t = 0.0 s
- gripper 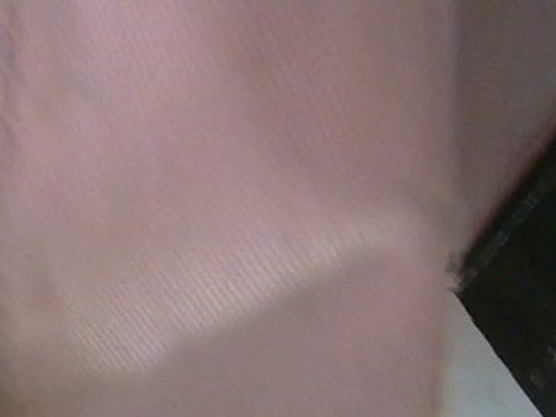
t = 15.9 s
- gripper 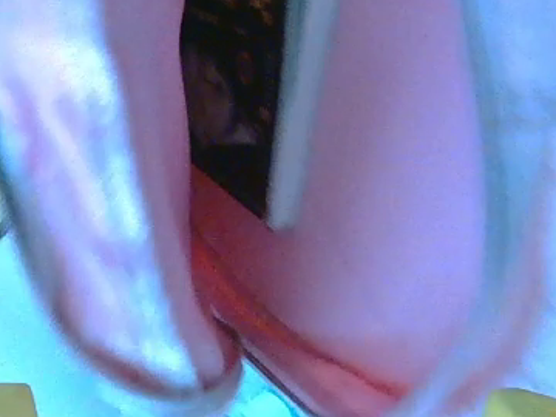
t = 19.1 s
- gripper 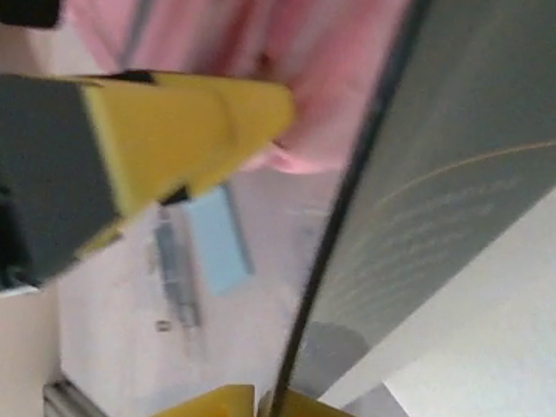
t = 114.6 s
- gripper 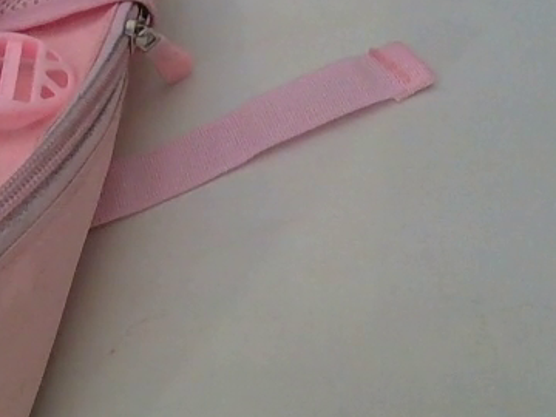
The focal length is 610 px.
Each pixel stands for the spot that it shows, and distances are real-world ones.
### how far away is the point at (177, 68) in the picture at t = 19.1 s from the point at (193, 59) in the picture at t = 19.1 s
1.5cm

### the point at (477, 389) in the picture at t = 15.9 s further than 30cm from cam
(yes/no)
No

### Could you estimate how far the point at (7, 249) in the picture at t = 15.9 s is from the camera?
71.3cm

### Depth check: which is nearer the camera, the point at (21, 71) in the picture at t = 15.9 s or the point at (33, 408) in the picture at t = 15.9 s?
The point at (33, 408) in the picture at t = 15.9 s

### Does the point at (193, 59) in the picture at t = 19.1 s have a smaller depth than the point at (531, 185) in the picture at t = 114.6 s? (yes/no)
No

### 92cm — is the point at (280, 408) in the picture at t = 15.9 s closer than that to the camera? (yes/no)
Yes

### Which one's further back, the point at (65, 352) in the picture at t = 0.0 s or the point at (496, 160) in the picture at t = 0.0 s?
The point at (496, 160) in the picture at t = 0.0 s

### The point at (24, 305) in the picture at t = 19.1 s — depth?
75.2cm

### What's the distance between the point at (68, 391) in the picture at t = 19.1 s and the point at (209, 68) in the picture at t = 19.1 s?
54.8cm

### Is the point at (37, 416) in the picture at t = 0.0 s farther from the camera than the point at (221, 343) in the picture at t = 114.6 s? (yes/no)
No

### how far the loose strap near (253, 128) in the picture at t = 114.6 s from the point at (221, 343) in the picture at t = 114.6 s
8.3cm

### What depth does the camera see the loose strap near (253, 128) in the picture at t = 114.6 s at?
21.9cm

